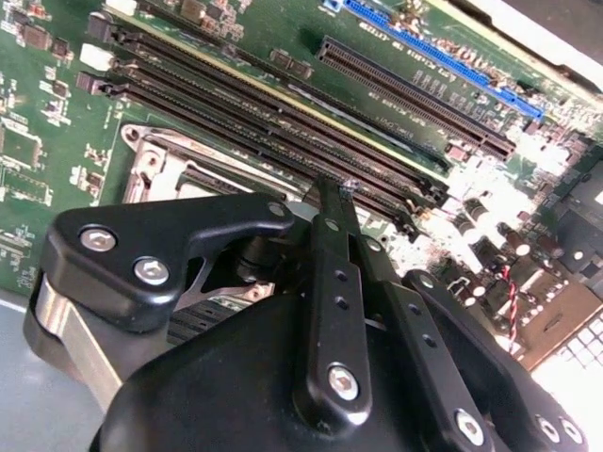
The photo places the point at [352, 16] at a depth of 5.5 in.
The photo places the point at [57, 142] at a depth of 6.5 in.
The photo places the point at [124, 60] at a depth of 5.5 in.
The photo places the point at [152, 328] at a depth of 2.8 in.
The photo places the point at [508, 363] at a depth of 3.7 in.
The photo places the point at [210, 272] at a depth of 4.1 in.
